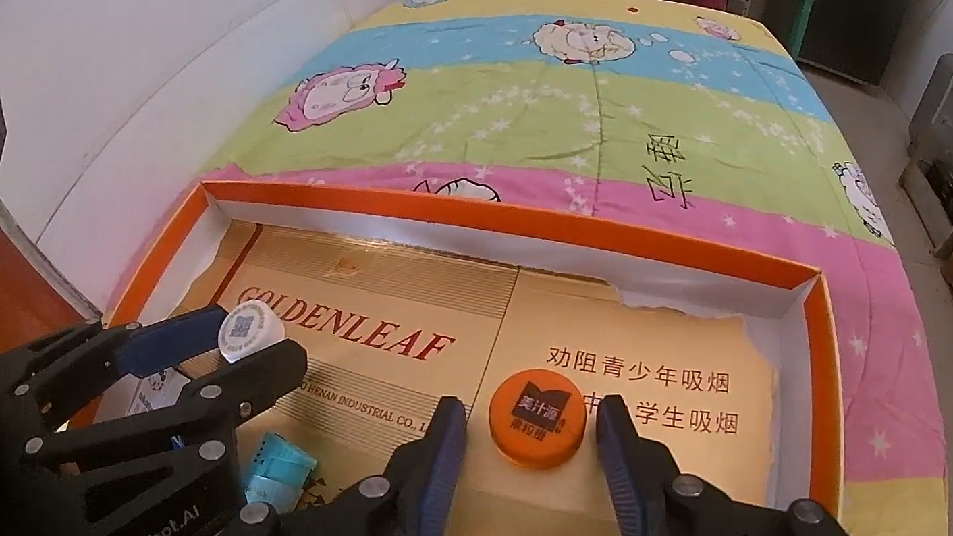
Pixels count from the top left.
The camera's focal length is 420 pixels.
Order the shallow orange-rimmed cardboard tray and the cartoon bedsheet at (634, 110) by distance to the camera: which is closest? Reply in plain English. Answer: The shallow orange-rimmed cardboard tray is in front.
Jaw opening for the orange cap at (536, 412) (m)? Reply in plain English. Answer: About 0.029 m across.
